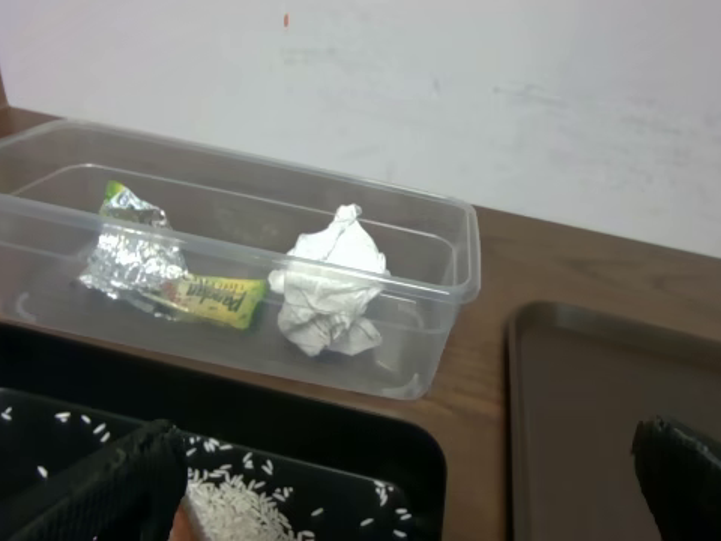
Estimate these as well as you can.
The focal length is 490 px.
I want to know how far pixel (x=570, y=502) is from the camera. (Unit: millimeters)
approx. 268 mm
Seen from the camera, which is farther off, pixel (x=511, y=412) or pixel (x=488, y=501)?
pixel (x=511, y=412)
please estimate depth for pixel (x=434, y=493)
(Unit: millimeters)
approx. 244 mm
